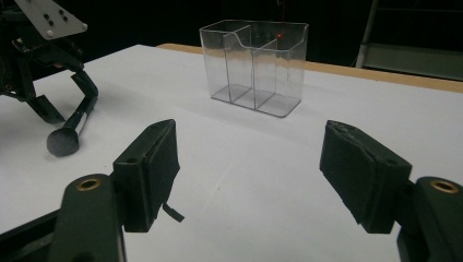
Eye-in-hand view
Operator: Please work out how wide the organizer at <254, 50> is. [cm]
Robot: 13.2 cm
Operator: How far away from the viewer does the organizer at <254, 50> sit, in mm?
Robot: 270 mm
